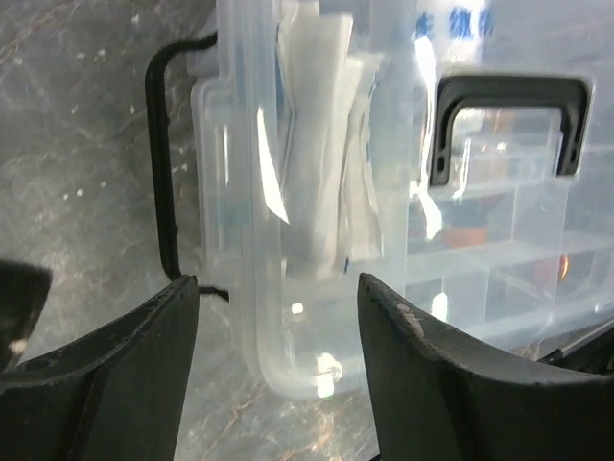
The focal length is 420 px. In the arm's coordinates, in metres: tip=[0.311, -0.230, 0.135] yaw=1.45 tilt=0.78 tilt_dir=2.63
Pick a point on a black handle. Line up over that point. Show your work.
Black handle: at (465, 91)
Where the gripper would land: (276, 283)
Error right in the image ≈ 0.069 m
Error up in the image ≈ 0.068 m
Image right, in the arm's axes = (cos(yaw), sin(yaw)) = (cos(1.45), sin(1.45)) = (0.121, 0.993)
Image up, in the arm's axes = (-sin(yaw), cos(yaw)) = (-0.993, 0.121)
Move = error right · image right + error up · image up = 0.069 · (0.121, 0.993) + 0.068 · (-0.993, 0.121) = (-0.059, 0.077) m
New position = tip + move = (0.311, -0.230) + (-0.059, 0.077) = (0.252, -0.153) m
Length of the move = √((-0.059)² + 0.077²) = 0.097 m
Lined up before moving (within 0.02 m)? 0.097 ≥ 0.02, so no
